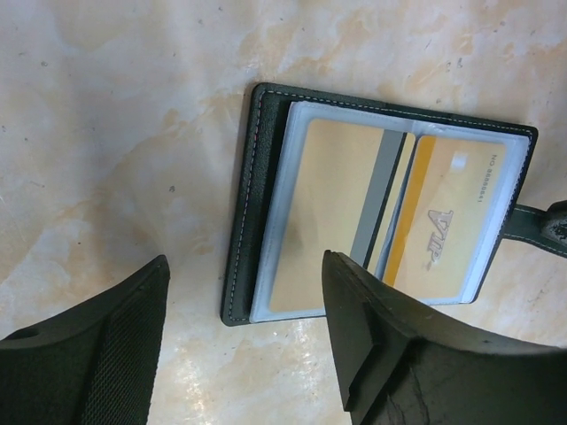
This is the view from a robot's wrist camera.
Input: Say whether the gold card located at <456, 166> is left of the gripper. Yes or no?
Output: No.
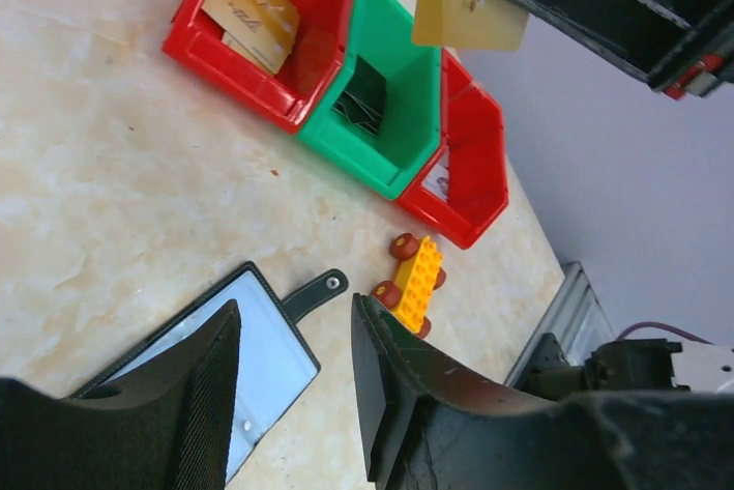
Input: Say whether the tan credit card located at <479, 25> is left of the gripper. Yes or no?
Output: No.
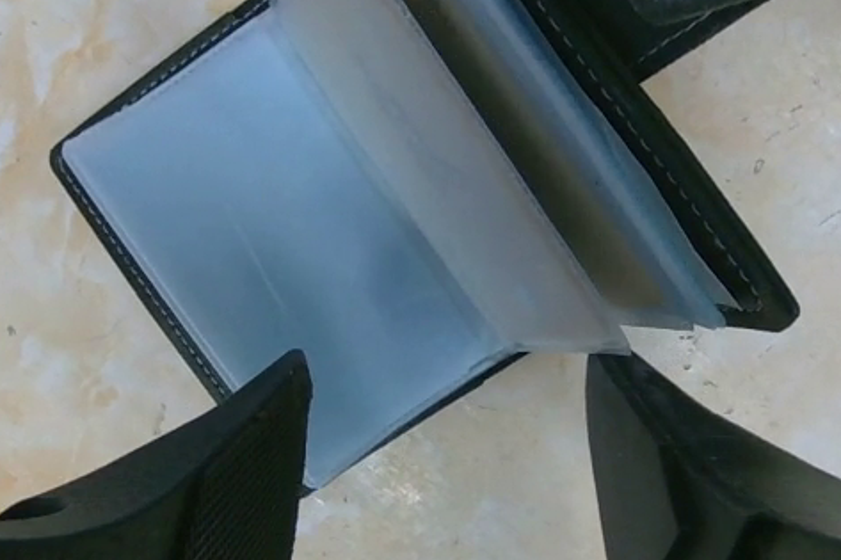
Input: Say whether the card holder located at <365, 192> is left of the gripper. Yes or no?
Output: Yes.
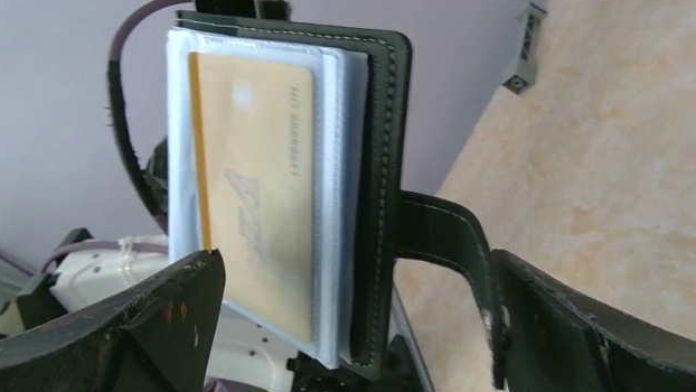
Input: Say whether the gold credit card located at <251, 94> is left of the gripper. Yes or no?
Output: Yes.
